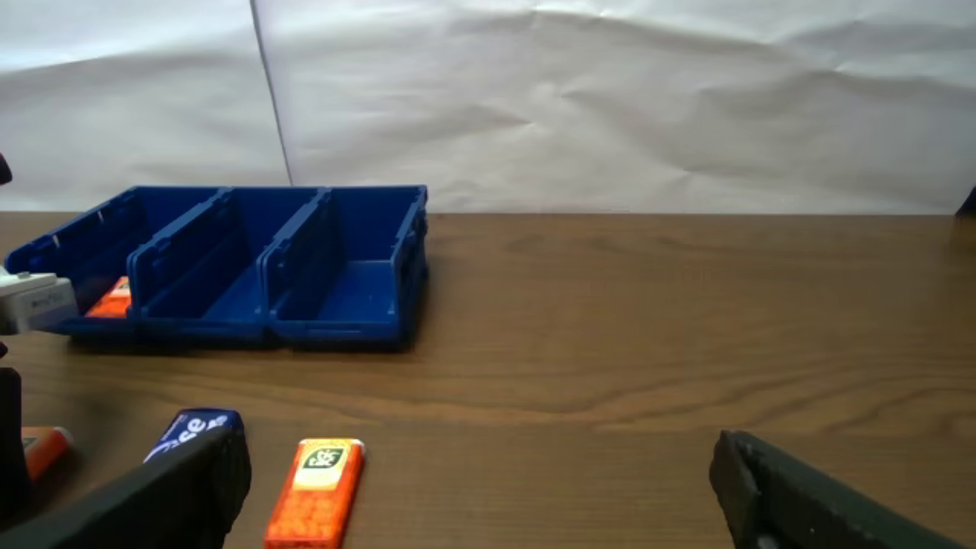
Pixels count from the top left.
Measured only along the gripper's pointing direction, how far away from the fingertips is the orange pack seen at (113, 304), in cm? 28 centimeters
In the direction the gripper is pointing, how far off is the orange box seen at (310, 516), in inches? 4 inches
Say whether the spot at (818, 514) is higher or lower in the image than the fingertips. lower
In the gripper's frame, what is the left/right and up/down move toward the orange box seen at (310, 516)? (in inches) 4 inches left and 6 inches down
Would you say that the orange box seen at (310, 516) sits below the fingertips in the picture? yes
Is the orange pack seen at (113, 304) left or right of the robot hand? left
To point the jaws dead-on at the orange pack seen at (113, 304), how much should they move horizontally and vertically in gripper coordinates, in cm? 32 centimeters left and 14 centimeters down
